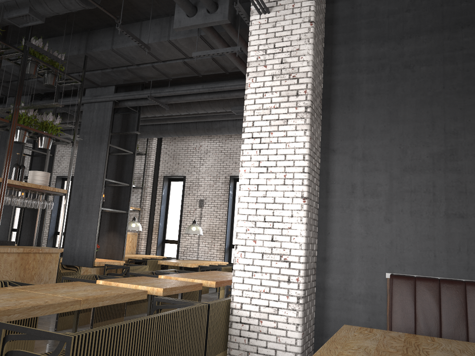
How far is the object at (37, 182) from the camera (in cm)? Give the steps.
Edge pixels: (28, 182), (49, 182)
Physical size ≈ 35.0 cm
Size in the image = 49 − 28 = 21 px
Focal length ≈ 410 px
Depth = focal length × physical size / size in the image = 410 × 35.0 / 21 = 683.3 cm
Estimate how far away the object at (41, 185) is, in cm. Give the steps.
Edge pixels: (33, 184), (47, 184)
Physical size ≈ 23.5 cm
Size in the image = 47 − 33 = 14 px
Depth = focal length × physical size / size in the image = 410 × 23.5 / 14 = 688.2 cm
